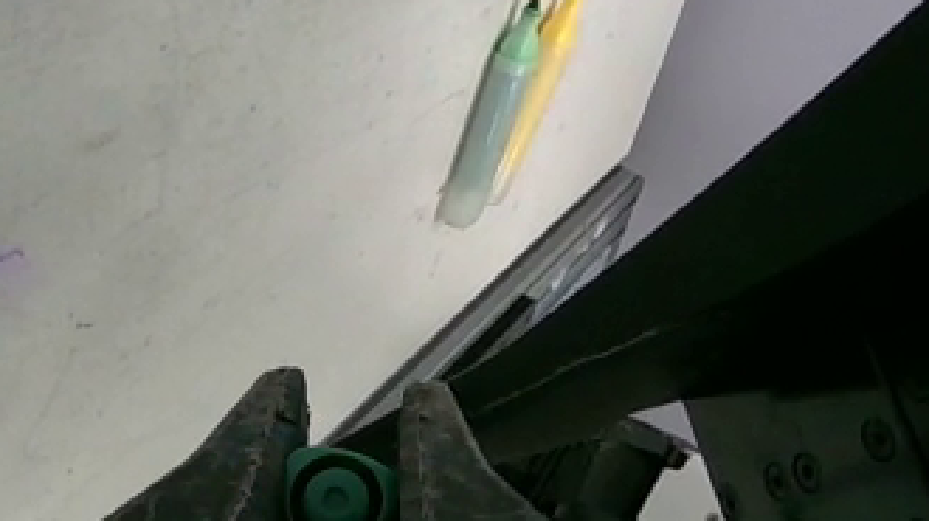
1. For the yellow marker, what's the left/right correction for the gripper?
0.074 metres to the right, approximately.
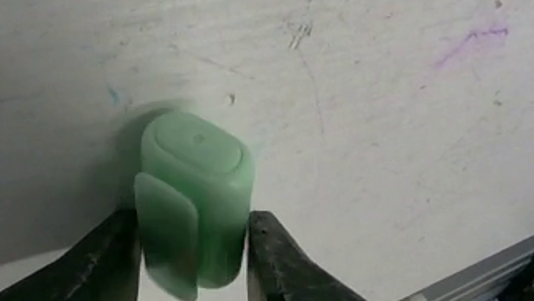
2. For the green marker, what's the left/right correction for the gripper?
0.002 metres to the right, approximately.
